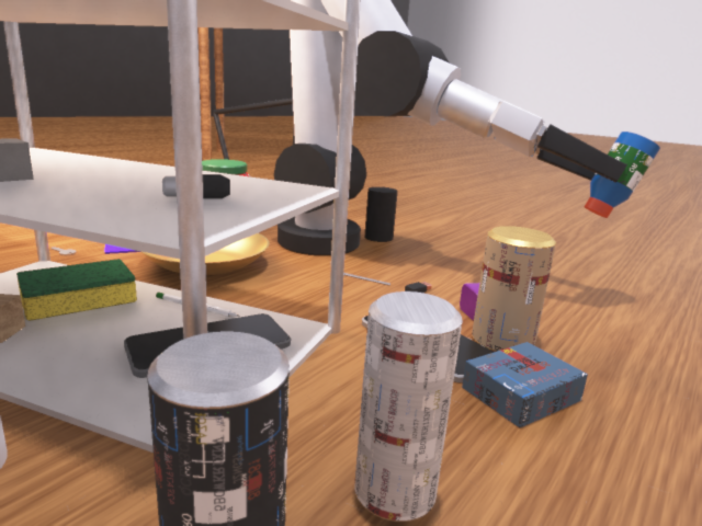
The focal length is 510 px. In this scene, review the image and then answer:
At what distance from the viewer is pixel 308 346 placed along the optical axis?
49.8cm

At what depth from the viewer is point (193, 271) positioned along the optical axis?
0.287 metres

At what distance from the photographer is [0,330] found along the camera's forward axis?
46.4 centimetres

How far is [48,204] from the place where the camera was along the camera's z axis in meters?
0.372

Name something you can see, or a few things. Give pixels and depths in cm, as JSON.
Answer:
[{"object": "bottle", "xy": [636, 163], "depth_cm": 58.1}, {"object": "pen", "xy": [211, 308], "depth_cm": 55.5}, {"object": "cylinder", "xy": [381, 214], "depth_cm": 86.3}, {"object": "sponge", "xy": [76, 288], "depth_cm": 52.8}]

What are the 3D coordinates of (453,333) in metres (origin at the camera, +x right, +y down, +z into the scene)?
(0.055, 0.038, 0.273)

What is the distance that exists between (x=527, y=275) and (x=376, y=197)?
40.9cm

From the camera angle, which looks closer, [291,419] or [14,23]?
[291,419]

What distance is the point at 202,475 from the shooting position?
0.740 ft

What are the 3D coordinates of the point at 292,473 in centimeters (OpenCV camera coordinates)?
(-4.0, 14.3, 34.3)

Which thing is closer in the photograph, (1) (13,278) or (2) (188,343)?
(2) (188,343)

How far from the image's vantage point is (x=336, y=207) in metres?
0.499

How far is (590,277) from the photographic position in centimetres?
77.0

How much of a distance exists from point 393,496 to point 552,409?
0.191m

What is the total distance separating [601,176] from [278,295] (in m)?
0.414

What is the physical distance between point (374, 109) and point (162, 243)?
1.421ft

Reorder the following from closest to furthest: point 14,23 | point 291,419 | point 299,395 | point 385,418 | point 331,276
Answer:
point 385,418, point 291,419, point 299,395, point 331,276, point 14,23

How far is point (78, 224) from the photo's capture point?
0.329 metres
